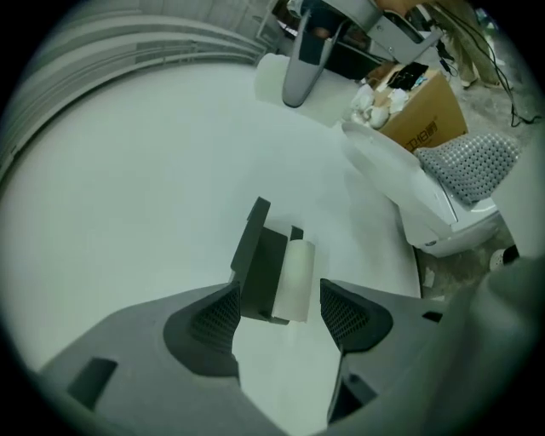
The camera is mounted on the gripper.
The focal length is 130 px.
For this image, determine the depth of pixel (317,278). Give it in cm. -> 26.7 centimetres.
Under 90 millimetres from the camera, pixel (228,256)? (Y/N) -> N.
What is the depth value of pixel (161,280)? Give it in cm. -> 15.4 centimetres.
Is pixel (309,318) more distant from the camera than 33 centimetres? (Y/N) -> N.
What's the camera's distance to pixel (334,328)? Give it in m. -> 0.064 metres.
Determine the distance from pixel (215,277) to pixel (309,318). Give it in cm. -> 20.0 centimetres.
